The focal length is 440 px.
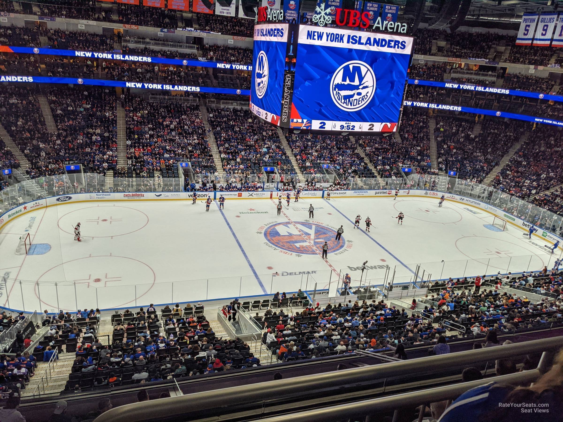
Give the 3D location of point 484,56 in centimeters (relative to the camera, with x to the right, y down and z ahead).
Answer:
(2350, -1790, 5075)

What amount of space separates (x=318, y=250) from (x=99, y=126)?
2437cm

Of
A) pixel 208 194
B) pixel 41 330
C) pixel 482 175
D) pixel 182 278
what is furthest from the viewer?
pixel 482 175

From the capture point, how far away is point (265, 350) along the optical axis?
15117mm

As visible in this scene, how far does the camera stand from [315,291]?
2102 cm

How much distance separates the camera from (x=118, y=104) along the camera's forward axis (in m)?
44.0

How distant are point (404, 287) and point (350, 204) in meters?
15.8

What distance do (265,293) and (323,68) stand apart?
11.4m

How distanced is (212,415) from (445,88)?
5619cm

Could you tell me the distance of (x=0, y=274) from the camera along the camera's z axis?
831 inches

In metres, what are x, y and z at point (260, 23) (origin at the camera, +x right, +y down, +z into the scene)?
(-1.12, -9.88, 23.06)

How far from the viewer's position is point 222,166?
40281mm

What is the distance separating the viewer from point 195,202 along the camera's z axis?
3475 cm

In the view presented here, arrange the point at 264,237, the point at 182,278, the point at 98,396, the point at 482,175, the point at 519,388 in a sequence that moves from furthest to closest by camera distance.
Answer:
the point at 482,175
the point at 264,237
the point at 182,278
the point at 98,396
the point at 519,388

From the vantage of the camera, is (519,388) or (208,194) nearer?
(519,388)

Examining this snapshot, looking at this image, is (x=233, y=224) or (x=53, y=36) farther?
(x=53, y=36)

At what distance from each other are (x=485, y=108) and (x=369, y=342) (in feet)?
138

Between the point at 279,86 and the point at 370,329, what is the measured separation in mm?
12266

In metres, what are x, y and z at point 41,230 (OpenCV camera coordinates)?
(-14.73, 1.17, 26.83)

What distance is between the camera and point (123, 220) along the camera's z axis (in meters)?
29.7

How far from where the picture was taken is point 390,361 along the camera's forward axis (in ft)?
10.0

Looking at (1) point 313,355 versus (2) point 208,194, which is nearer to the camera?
(1) point 313,355

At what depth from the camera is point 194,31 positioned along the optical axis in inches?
1720
